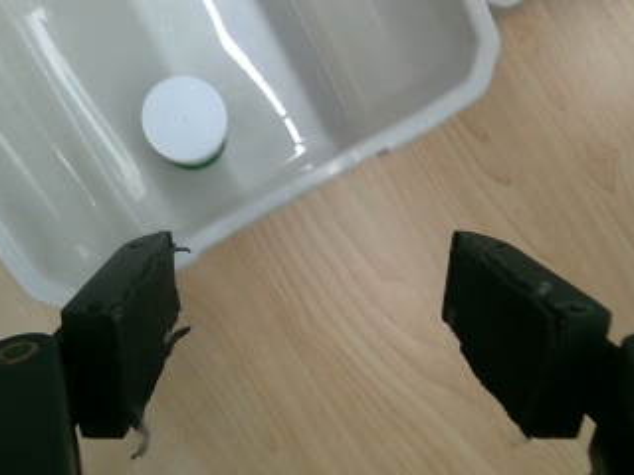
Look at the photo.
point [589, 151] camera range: 0.308 meters
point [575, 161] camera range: 0.307 meters
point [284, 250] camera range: 0.270 meters
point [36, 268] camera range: 0.133 meters
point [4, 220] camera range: 0.128 meters
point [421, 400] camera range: 0.297 meters
